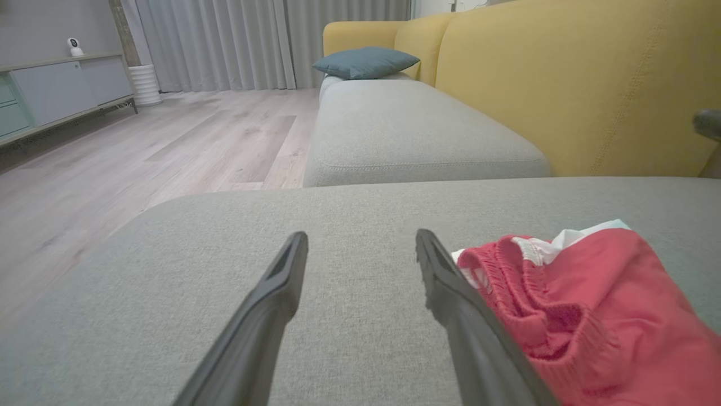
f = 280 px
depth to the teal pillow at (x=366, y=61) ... 152.1 centimetres
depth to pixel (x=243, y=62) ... 324.4 centimetres
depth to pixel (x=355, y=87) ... 121.3 centimetres
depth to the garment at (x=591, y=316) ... 14.4 centimetres
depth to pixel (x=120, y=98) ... 224.3 centimetres
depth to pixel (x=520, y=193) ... 37.5 centimetres
